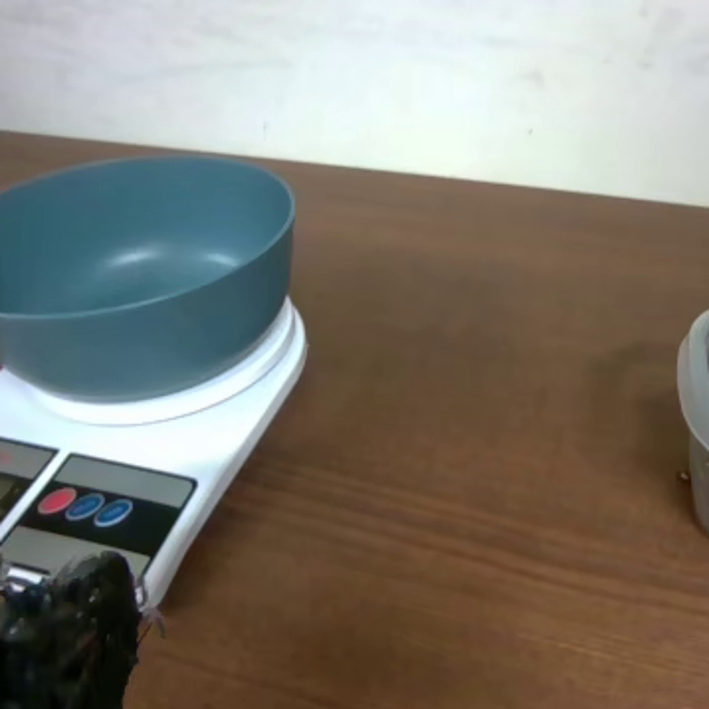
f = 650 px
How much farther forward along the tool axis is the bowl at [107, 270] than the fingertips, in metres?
0.292
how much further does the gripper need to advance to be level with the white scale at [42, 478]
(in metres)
0.168
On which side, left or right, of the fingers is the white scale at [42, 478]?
left
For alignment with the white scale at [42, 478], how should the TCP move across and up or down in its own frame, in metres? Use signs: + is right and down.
(-0.185, 0.100)
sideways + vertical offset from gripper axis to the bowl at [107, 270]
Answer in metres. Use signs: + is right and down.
(-0.203, 0.040)
